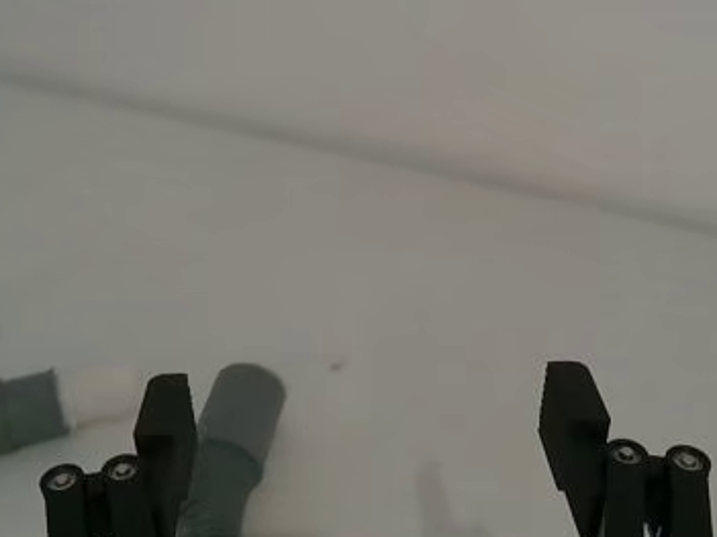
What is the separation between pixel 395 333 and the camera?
346mm

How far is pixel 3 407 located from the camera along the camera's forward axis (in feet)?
0.894

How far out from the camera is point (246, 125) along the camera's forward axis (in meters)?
0.485

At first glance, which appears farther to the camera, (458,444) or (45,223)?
(45,223)

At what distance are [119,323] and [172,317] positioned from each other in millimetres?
23

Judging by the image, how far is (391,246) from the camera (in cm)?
39.4

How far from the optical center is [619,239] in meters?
0.403

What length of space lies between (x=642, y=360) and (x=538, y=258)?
75mm

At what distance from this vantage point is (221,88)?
0.476 metres

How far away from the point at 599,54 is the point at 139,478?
31.8cm

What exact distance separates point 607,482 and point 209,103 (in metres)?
0.391

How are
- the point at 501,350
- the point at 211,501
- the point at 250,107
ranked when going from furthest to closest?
the point at 250,107, the point at 501,350, the point at 211,501

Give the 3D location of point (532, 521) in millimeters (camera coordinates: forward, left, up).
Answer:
(276, -60, -88)

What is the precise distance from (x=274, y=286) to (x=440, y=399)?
9.6 cm

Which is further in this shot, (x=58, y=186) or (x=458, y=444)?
(x=58, y=186)

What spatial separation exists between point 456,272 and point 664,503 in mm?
240

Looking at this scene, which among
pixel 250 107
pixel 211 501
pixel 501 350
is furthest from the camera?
pixel 250 107

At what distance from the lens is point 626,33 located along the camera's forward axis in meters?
0.374

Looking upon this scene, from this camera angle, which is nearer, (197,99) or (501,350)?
(501,350)

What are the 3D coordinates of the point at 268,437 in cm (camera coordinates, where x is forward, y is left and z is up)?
(28.6, 3.3, -6.1)

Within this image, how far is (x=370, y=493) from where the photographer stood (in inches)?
11.09

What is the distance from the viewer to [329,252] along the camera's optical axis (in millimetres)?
388

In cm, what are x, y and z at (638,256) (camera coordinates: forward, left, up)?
(39.5, -13.6, 0.6)
